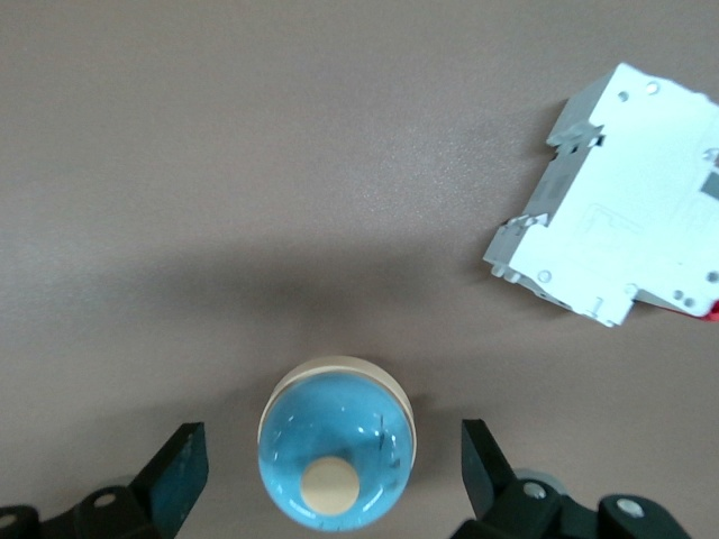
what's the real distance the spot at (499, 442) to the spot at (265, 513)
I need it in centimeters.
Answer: 10.6 centimetres
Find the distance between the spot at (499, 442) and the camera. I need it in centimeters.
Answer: 18.3 centimetres
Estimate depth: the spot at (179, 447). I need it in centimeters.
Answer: 13.0 centimetres
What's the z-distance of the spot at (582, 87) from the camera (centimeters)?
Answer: 16.8 centimetres
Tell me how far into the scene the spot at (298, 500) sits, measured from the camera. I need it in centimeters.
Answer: 14.9 centimetres
